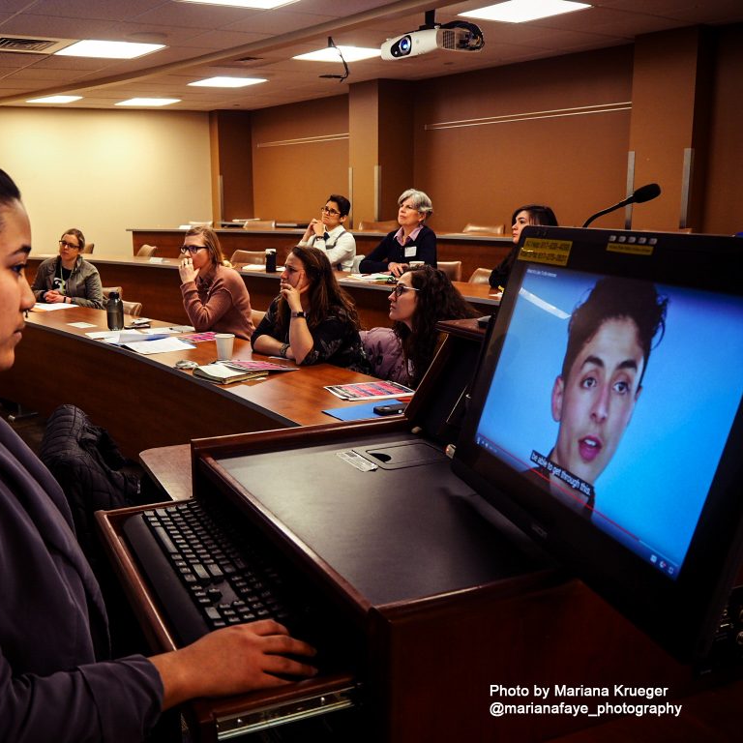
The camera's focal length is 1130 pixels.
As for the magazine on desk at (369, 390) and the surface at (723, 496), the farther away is the magazine on desk at (369, 390).
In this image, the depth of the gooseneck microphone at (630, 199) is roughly 208 centimeters.
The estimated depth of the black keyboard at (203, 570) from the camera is 189 centimeters.
